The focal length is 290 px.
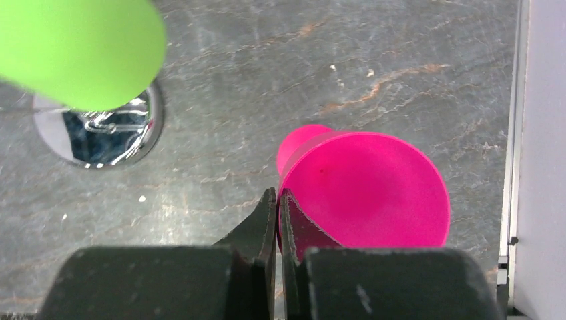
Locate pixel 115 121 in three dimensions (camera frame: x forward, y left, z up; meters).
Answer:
(0.344, 0.199, 0.047)

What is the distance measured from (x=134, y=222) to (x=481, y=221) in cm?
44.5

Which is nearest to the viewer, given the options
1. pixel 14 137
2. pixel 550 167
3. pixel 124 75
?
pixel 124 75

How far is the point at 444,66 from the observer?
363 mm

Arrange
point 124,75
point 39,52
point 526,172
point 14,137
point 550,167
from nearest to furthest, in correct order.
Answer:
point 39,52, point 124,75, point 14,137, point 550,167, point 526,172

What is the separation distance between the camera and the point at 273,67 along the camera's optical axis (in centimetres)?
35.5

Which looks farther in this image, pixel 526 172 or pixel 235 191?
pixel 526 172

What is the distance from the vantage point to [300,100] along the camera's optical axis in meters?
0.358

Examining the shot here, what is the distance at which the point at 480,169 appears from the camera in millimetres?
370

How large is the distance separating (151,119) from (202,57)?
0.098 m

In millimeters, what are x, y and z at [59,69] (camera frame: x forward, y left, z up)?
(129, 100, 42)

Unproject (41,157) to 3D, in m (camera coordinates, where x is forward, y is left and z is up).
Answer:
(0.349, 0.294, 0.004)

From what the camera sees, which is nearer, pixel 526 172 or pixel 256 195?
pixel 256 195

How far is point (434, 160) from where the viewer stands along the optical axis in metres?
0.369

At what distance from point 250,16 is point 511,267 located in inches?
19.88

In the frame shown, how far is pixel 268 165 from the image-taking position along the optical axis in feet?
1.182

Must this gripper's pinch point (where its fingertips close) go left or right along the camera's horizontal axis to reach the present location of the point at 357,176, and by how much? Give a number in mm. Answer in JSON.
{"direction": "right", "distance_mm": 45}

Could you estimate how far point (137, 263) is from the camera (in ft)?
0.108

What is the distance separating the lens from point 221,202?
0.360m

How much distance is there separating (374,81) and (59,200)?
41.8 centimetres

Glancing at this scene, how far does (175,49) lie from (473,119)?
15.17 inches

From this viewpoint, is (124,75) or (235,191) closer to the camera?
(124,75)

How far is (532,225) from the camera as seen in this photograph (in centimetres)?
39.8

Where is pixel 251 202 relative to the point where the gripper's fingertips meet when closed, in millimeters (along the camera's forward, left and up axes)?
(212, 37, -35)

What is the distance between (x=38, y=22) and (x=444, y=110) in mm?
395

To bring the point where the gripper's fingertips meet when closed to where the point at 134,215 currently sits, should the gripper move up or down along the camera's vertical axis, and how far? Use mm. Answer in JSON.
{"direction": "down", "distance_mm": 50}

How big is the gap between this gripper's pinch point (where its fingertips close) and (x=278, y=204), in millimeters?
29
